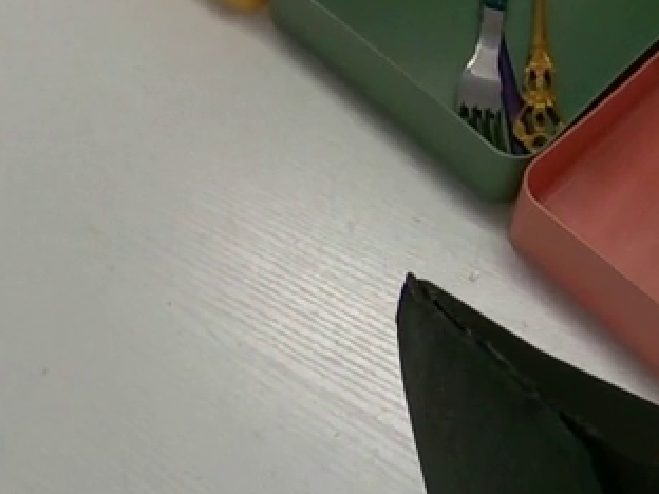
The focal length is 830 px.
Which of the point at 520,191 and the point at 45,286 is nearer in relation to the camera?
the point at 520,191

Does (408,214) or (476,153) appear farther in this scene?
(408,214)

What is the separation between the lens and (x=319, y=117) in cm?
45.1

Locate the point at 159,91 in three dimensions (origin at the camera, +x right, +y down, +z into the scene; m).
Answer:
(-0.097, -0.089, 0.462)

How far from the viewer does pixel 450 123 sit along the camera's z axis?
0.391 m

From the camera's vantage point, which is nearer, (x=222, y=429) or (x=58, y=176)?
(x=222, y=429)

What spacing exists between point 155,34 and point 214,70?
0.046m

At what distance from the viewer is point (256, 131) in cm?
44.9

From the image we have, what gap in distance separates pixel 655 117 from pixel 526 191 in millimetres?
115

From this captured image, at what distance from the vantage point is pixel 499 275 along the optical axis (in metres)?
0.416

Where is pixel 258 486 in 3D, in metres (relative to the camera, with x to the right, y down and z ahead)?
(-0.033, 0.111, 0.387)

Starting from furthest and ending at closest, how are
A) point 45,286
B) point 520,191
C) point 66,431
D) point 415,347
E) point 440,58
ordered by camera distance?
point 440,58 → point 45,286 → point 66,431 → point 520,191 → point 415,347

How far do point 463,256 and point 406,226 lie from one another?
0.102 feet

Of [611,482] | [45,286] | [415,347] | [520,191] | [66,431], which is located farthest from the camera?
[45,286]

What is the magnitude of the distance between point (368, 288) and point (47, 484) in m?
0.183

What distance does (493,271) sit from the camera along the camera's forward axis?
1.368ft

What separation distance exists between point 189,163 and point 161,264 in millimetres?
59

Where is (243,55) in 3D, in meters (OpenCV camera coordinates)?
(-0.049, -0.109, 0.466)

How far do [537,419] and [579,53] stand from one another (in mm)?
395

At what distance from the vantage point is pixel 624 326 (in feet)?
1.268

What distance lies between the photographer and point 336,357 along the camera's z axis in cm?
40.6

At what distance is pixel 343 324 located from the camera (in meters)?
0.412

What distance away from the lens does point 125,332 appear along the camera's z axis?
41.5 centimetres
